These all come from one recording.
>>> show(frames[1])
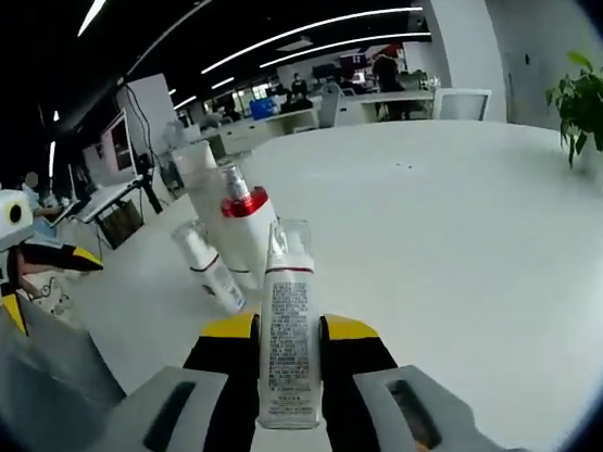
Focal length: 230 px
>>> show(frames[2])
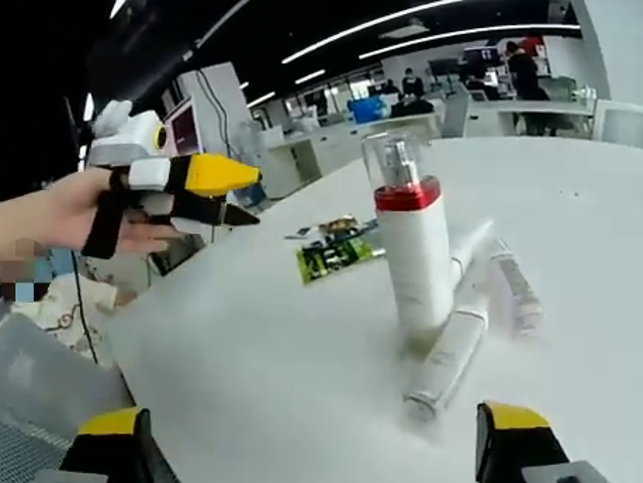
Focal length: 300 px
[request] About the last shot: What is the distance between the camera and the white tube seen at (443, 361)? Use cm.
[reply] ~17.2 centimetres
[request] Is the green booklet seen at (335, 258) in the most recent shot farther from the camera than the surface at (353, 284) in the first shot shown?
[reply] Yes
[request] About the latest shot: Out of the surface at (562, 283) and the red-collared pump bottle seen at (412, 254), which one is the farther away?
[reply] The surface at (562, 283)
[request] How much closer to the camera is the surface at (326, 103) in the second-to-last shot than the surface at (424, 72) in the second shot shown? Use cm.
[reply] 290.5 centimetres
